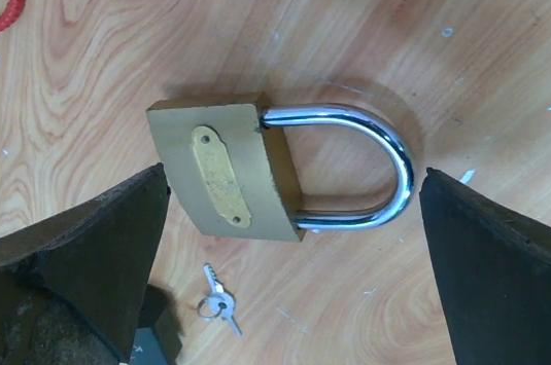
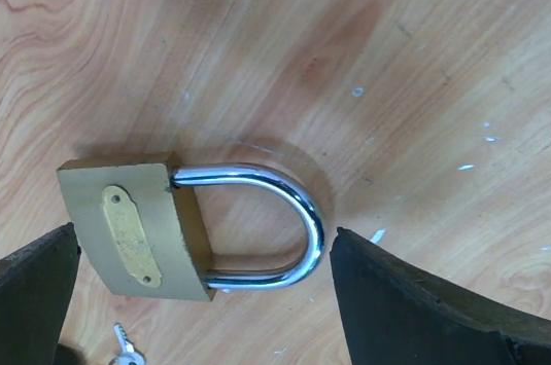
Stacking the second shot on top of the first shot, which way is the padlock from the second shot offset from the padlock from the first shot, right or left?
left
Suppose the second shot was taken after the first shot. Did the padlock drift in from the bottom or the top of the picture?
the top
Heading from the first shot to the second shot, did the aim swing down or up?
up
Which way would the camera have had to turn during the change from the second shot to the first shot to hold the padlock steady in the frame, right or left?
right
